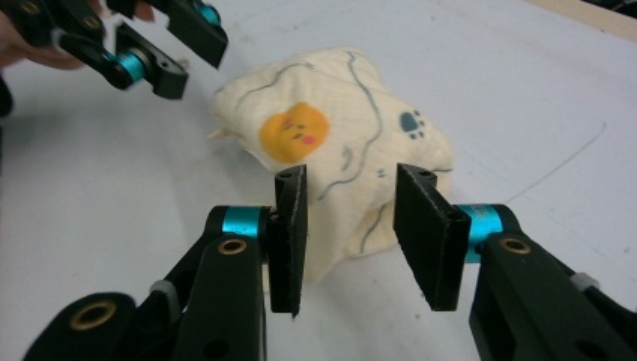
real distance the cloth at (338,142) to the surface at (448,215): 61 mm
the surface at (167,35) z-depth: 375 mm
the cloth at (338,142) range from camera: 126 mm
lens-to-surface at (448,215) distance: 74 mm
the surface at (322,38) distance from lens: 335 mm
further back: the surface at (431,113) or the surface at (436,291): the surface at (431,113)
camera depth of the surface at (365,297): 172 mm
